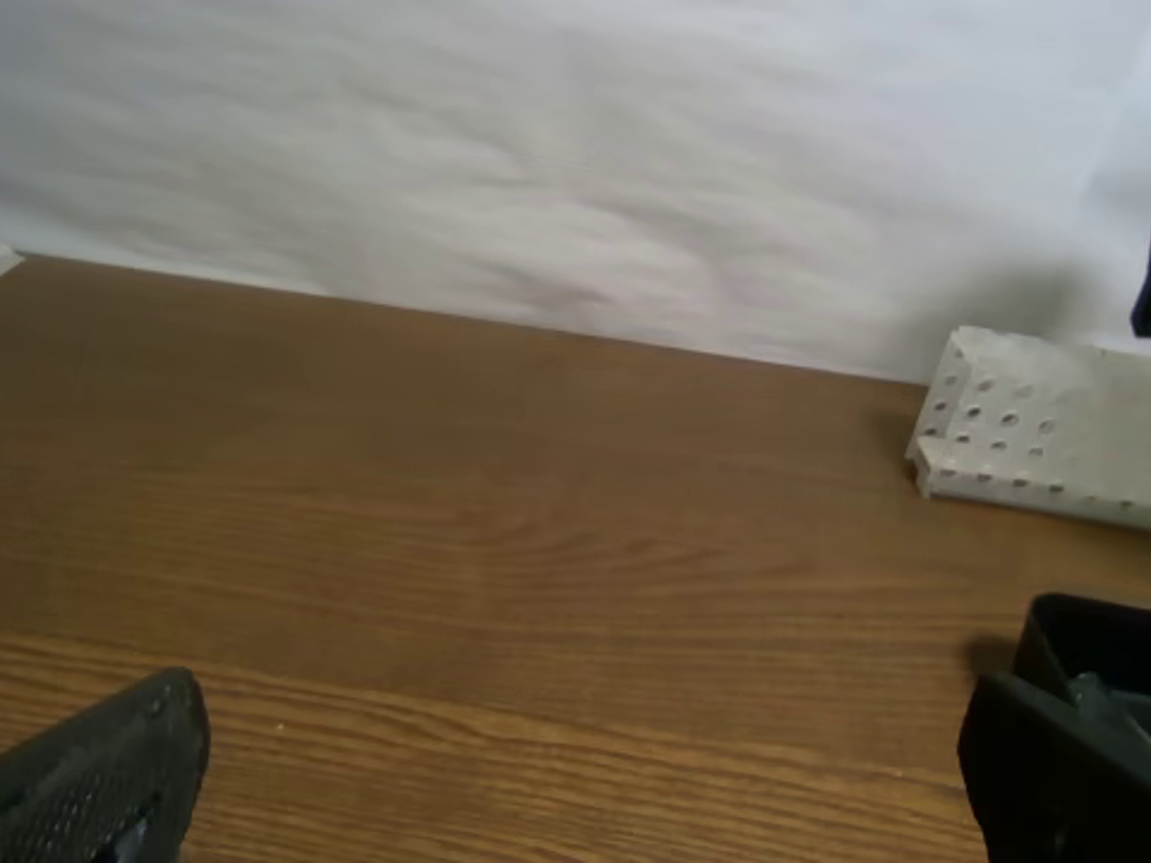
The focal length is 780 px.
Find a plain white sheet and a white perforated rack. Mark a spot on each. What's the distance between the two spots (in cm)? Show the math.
Plain white sheet: pixel (790, 180), depth ≈ 56.9 cm
White perforated rack: pixel (1087, 432), depth ≈ 44.6 cm
Gap across the image ≈ 23.1 cm
Depth gap = 56.9 − 44.6 = 12.3 cm
Total distance = √(gap across the image² + depth gap²) = √(23.1² + 12.3²) = 26.2 cm
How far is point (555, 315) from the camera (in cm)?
63.9
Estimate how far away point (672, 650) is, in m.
0.346
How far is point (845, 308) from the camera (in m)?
0.611
